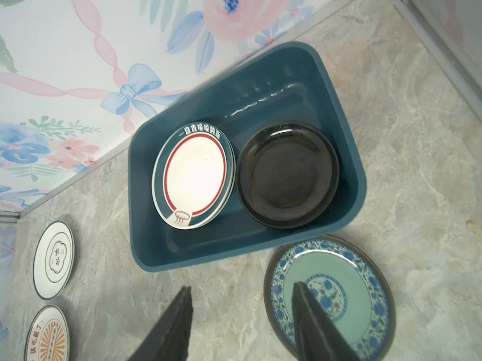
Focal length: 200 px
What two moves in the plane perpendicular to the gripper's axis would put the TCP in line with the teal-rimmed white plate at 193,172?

Left 8.9 centimeters; down 6.4 centimeters.

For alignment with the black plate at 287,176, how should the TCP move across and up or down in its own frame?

Right 6.7 centimeters; down 4.1 centimeters.

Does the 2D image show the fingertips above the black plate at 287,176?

No.

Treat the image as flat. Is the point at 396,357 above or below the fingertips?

Below.

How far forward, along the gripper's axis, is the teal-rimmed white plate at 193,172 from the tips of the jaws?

27.7 centimeters.

